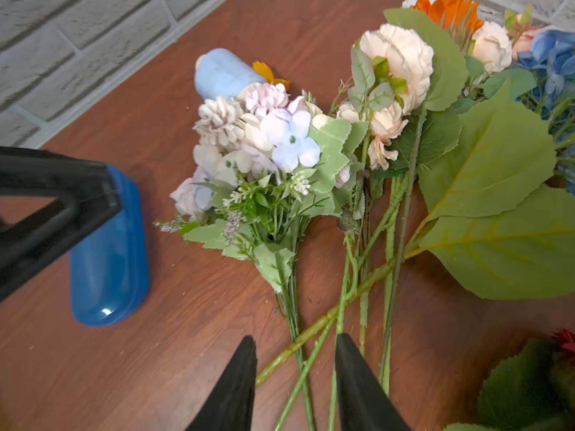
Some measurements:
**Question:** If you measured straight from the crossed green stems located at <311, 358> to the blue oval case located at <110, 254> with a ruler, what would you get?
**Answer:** roughly 20.7 cm

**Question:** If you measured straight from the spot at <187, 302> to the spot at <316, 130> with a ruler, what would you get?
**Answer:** roughly 20.2 cm

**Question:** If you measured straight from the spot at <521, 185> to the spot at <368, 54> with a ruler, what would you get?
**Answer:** roughly 15.8 cm

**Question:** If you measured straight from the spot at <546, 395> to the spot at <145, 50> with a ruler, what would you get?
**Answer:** roughly 65.6 cm

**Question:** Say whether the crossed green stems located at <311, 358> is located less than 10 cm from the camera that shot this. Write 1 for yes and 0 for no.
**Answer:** 0

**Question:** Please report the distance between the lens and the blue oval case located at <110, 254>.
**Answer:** roughly 23.6 cm

